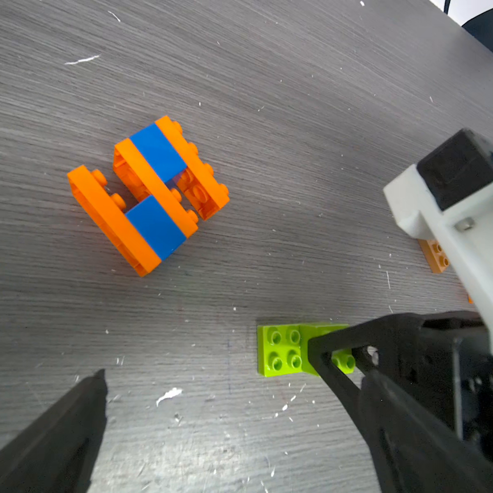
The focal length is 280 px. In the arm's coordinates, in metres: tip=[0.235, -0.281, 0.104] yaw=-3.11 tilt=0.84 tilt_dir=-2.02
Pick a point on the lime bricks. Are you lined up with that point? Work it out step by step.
Lime bricks: pixel (279, 355)
Where the gripper would land if it went straight down: (162, 358)
Error right in the image ≈ 0.080 m
Error up in the image ≈ -0.002 m
Image right, in the arm's axes = (cos(yaw), sin(yaw)) = (cos(-3.11), sin(-3.11)) = (-1.000, -0.032)
Image up, in the arm's axes = (-sin(yaw), cos(yaw)) = (0.032, -1.000)
Move = error right × image right + error up × image up = 0.080 × (-1.000, -0.032) + (-0.002) × (0.032, -1.000) = (-0.080, -0.001) m
Goal = tip + move = (0.235, -0.281) + (-0.080, -0.001) = (0.155, -0.282) m
Length of the move = √((-0.080)² + (-0.001)²) = 0.080 m
Lined up (within 0.02 m)? 0.080 ≥ 0.02, so no
